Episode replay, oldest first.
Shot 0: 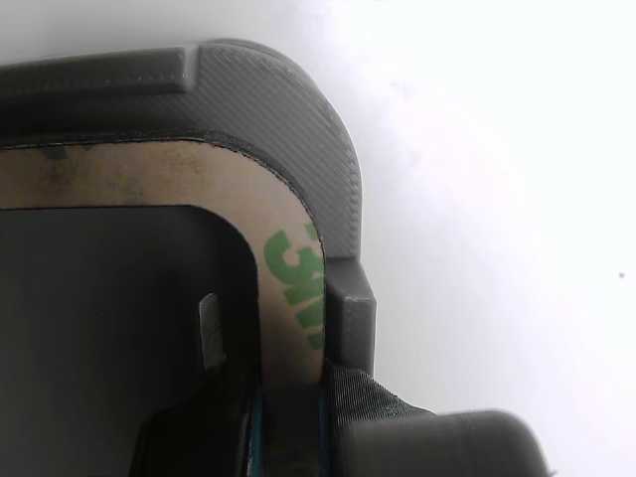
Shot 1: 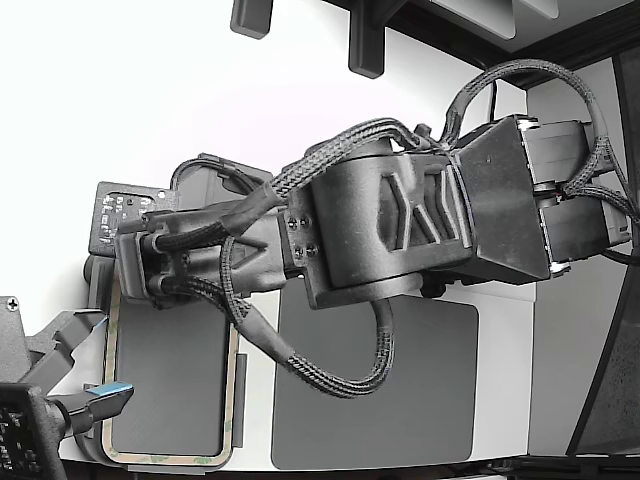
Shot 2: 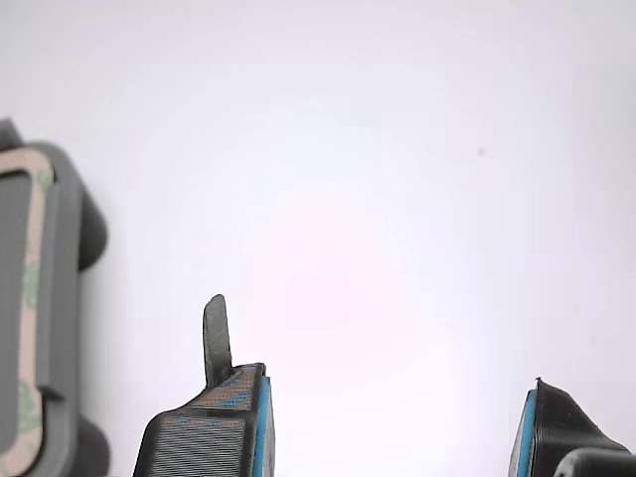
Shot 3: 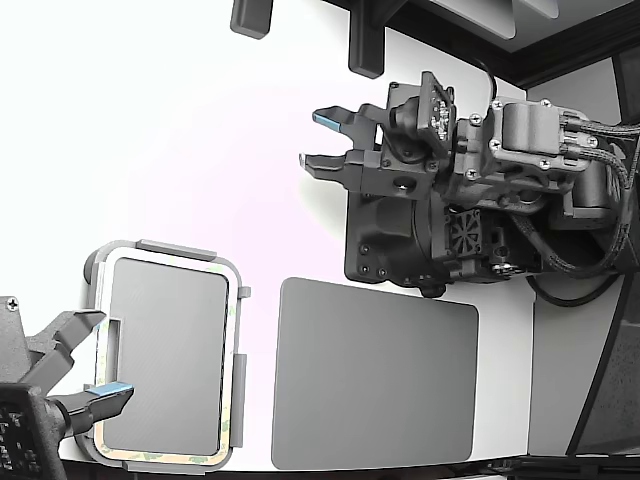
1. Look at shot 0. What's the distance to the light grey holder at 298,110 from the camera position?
0.130 m
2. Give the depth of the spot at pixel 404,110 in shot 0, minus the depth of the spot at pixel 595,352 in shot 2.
-0.117 m
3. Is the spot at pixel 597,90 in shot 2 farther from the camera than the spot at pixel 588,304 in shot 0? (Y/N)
Y
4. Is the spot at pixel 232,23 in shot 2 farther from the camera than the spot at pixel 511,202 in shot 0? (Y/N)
Y
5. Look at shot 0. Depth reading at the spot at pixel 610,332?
0.214 m
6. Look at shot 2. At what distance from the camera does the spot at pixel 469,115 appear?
0.363 m
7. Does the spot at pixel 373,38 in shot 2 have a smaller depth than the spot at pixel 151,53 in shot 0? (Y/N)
N
